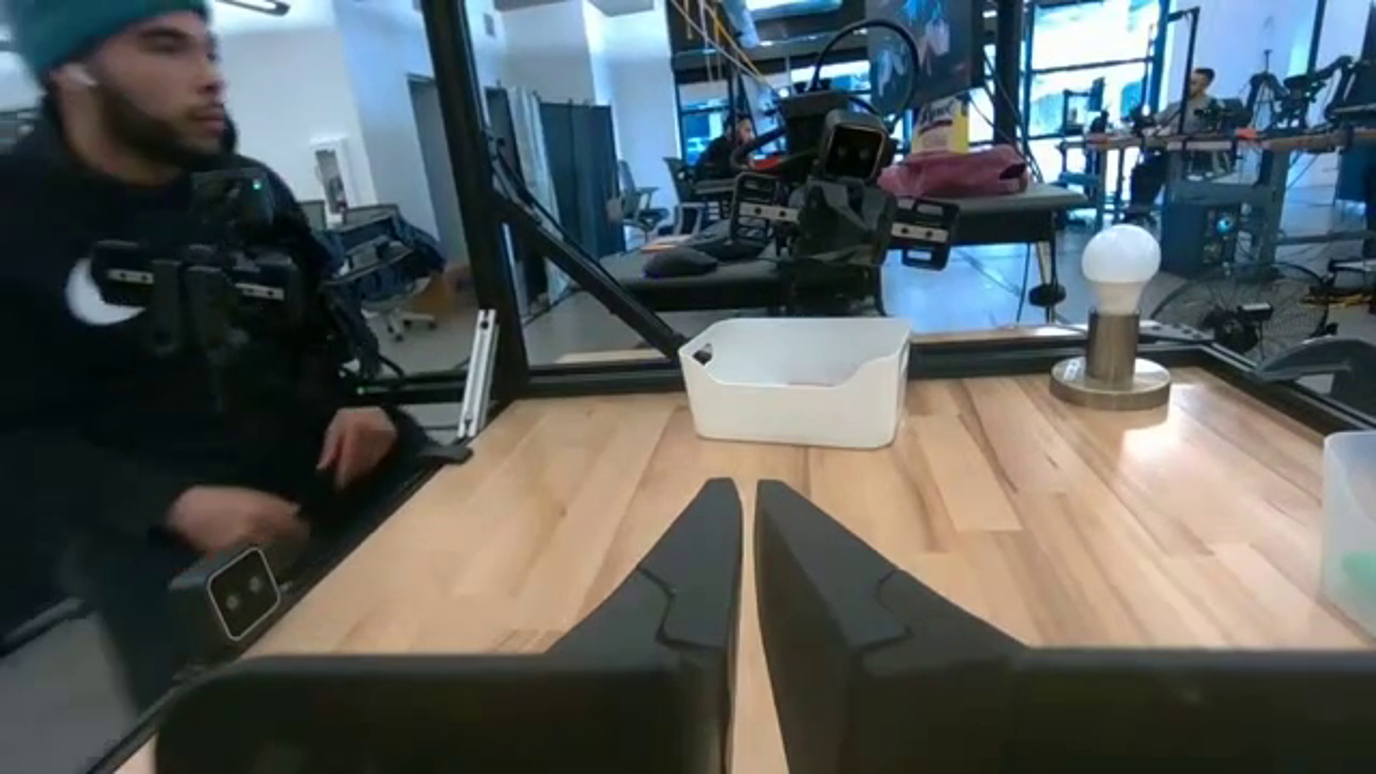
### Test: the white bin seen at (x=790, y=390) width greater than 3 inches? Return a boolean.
True

